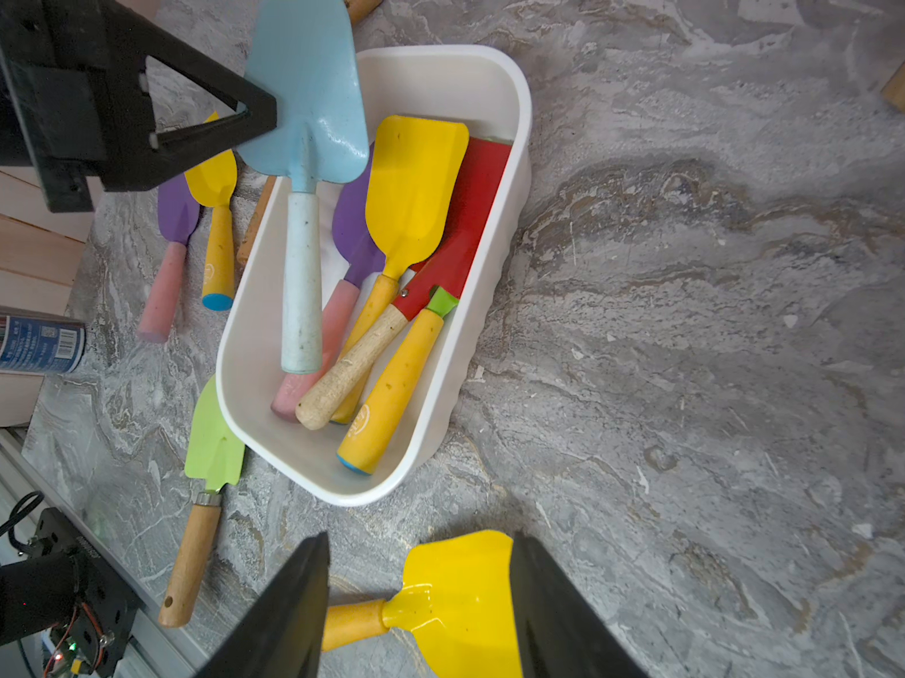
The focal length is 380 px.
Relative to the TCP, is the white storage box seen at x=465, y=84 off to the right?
Yep
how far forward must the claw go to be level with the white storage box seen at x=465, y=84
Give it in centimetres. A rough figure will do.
Along the gripper's pointing direction, the white storage box seen at x=465, y=84 lies ahead of the fingertips by 21 centimetres.
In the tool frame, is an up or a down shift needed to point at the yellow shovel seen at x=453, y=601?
To aim directly at the yellow shovel seen at x=453, y=601, the end effector must shift, in its own frame, down.
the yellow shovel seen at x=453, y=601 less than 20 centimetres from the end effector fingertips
Yep
